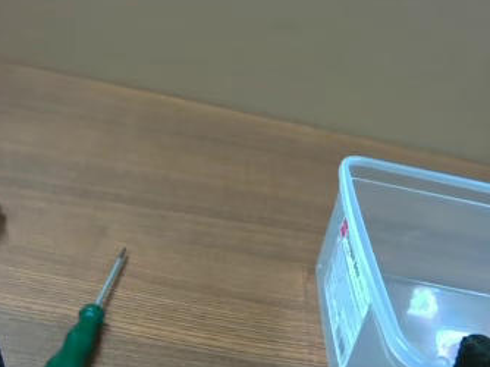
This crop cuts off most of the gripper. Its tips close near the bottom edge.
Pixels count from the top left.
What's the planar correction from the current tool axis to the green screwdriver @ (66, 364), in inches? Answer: 3.5 in left, then 4.9 in down
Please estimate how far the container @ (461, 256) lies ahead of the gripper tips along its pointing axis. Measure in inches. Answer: 9.7 in
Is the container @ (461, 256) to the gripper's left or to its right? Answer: right
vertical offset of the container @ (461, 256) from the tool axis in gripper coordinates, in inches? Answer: 5.6 in down
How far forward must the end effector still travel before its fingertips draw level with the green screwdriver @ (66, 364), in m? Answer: 0.115 m
